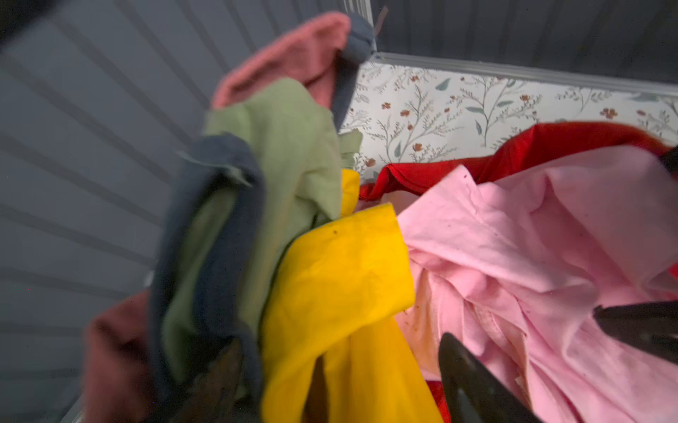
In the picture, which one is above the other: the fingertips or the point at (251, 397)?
The fingertips

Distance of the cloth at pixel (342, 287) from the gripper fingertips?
1.2 in

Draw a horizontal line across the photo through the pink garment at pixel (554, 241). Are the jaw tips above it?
No

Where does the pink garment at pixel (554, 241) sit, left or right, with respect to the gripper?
Right

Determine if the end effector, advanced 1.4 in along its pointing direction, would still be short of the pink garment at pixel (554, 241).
Yes

